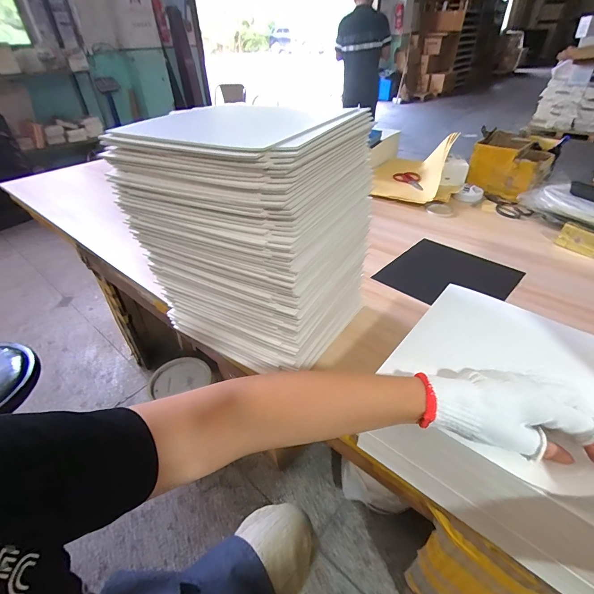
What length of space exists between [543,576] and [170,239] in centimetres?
59.5

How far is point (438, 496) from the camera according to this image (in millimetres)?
399

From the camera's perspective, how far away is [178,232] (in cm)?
45.9

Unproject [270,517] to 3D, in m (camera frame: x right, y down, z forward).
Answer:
(-0.052, 0.433, 0.648)

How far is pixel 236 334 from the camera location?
22.33 inches

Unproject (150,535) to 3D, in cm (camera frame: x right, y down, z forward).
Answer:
(-47.5, 77.3, 107.2)

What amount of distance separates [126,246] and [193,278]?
1275mm

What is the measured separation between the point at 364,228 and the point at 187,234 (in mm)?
298

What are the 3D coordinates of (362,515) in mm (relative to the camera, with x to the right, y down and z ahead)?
(217, 724, 1093)

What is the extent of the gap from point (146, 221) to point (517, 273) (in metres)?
0.79

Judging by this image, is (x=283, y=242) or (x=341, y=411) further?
(x=283, y=242)

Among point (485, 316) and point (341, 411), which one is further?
point (485, 316)

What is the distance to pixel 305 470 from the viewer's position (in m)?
1.18

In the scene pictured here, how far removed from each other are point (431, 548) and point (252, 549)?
0.33m

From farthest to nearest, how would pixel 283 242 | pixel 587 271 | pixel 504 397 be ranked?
pixel 587 271 > pixel 283 242 > pixel 504 397

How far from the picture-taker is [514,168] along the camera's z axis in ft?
3.31

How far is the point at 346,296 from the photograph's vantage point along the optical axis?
2.031 ft

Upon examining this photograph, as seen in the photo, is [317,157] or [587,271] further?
[587,271]

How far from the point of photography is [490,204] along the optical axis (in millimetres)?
1045

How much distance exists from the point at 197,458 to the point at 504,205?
3.678 ft

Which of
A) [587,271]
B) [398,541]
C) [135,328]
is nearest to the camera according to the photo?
[587,271]

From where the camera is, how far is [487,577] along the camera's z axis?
0.51 metres

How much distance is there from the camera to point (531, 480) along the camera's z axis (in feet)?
0.98
